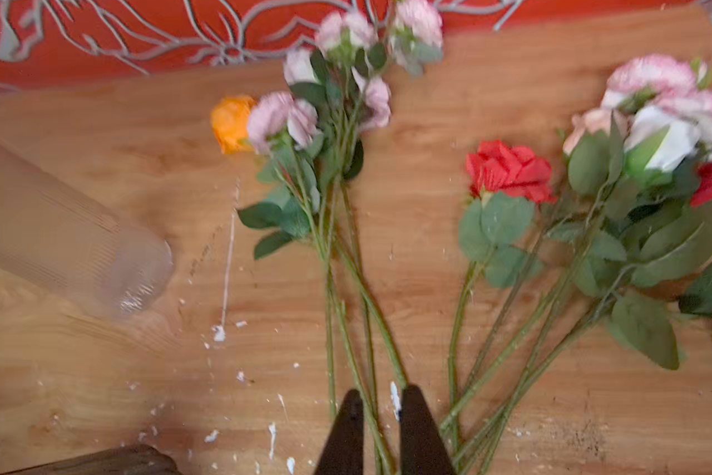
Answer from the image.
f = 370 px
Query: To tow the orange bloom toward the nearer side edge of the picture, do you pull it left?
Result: Yes
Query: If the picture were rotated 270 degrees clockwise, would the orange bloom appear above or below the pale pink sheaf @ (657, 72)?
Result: Below
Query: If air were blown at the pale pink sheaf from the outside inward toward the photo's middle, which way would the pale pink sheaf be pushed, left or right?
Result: Left
